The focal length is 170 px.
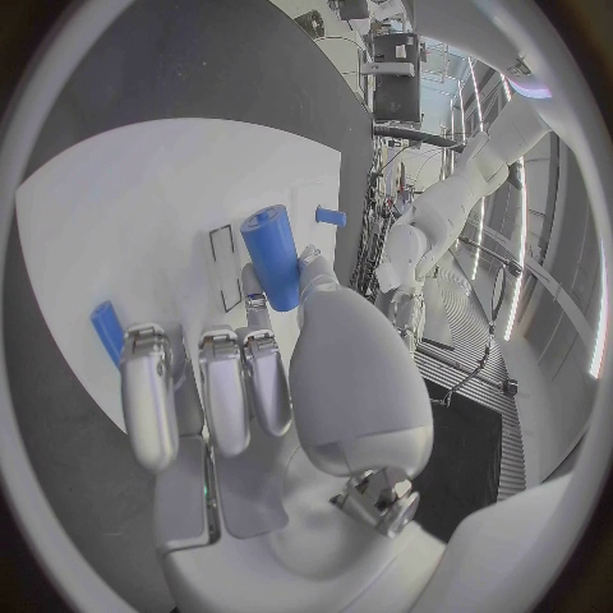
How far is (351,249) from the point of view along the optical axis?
49.8cm

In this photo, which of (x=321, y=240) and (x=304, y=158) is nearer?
(x=304, y=158)

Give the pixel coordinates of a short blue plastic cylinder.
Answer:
(270, 256)

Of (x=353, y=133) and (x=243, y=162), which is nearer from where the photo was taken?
(x=243, y=162)

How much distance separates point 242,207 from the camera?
136mm

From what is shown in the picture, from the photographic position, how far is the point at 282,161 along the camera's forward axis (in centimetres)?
16.2

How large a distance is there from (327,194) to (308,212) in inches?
2.69

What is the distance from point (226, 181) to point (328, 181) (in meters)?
0.199

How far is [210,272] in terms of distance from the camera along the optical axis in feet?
0.412

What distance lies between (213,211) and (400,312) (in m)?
0.378

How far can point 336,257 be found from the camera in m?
0.379

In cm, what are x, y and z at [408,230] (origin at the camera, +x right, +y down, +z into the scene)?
(19.4, -11.1, 26.9)

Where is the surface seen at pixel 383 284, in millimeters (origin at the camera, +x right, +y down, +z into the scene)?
(165, -35, 324)

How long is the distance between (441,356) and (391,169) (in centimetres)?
85.5

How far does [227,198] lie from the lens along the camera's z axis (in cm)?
12.2

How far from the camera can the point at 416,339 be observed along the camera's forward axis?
0.322 m

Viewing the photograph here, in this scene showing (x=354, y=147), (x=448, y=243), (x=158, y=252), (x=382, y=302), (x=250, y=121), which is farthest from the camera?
(x=382, y=302)

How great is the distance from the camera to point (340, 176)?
0.299 meters
